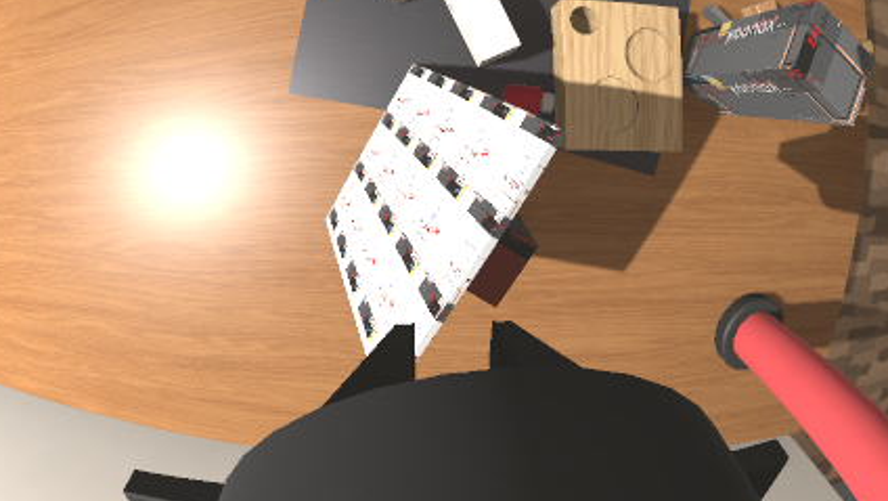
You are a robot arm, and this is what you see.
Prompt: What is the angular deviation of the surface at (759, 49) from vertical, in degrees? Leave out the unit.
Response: 0

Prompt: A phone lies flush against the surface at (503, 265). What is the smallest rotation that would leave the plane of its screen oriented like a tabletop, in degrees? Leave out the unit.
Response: 0

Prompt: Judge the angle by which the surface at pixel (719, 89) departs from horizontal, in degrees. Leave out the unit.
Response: 90

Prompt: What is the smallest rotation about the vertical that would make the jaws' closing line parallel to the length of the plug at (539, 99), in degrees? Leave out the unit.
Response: 6

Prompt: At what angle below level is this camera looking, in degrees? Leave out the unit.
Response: 74

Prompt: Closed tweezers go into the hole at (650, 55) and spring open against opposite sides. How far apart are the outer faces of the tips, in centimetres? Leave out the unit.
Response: 5

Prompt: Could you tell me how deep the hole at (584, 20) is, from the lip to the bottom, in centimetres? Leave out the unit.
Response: 3

